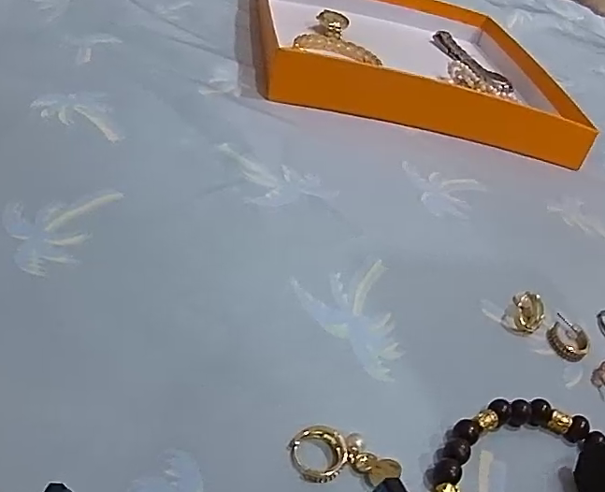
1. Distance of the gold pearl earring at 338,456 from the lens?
142 mm
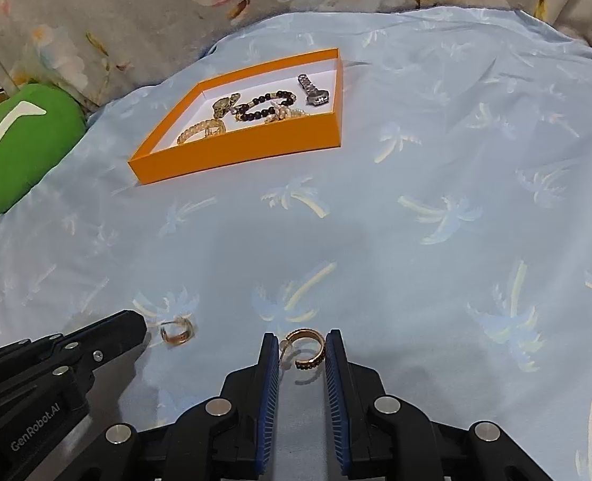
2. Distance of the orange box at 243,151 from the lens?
270 mm
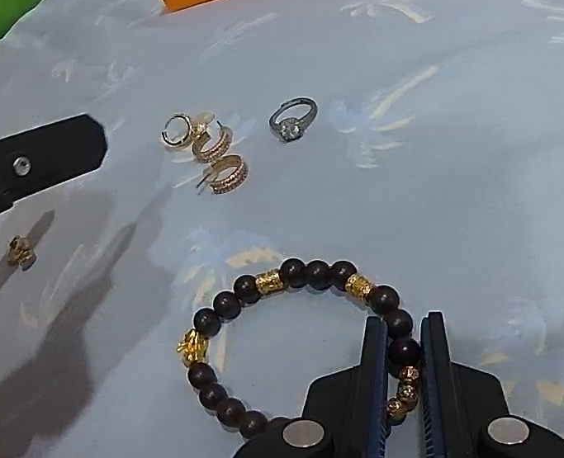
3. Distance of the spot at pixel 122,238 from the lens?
204 mm
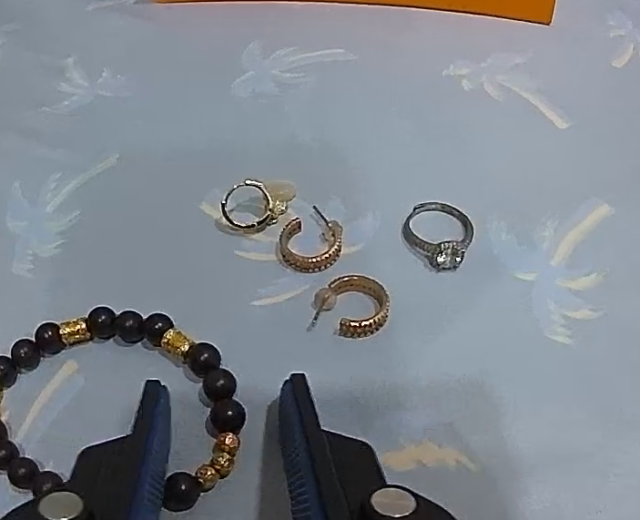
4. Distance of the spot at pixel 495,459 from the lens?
119 mm
